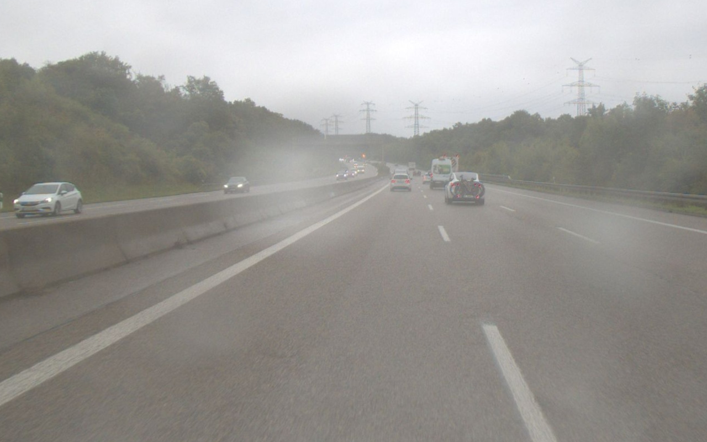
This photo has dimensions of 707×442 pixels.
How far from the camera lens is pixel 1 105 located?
72620 millimetres

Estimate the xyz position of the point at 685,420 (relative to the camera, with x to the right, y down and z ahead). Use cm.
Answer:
(214, 122, 566)

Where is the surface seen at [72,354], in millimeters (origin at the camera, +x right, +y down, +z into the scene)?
(-2384, 1076, 7869)

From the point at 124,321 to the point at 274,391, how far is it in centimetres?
374

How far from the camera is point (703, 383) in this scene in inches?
264

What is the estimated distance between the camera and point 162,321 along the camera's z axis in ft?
31.7

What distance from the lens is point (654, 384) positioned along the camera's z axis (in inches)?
257

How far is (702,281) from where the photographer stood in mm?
12986

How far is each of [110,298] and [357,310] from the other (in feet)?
10.7

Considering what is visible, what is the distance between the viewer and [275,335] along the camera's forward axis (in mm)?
8788

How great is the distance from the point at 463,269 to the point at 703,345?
683 cm

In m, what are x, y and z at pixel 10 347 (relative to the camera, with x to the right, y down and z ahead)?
(-3.04, 1.07, 8.28)

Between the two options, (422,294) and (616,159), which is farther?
(616,159)

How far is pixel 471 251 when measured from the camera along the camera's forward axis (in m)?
17.9

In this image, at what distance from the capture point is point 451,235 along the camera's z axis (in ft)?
74.6

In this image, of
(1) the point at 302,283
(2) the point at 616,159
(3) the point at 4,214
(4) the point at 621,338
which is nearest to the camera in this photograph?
(4) the point at 621,338

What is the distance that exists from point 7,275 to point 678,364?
26.3 feet

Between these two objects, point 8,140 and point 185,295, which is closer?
point 185,295

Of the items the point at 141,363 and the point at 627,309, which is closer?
the point at 141,363

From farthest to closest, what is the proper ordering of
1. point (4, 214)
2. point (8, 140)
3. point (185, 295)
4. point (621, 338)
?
point (8, 140) > point (4, 214) > point (185, 295) > point (621, 338)

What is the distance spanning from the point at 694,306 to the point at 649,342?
8.73 ft

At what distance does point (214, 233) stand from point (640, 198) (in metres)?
32.3

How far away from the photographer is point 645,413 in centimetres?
582
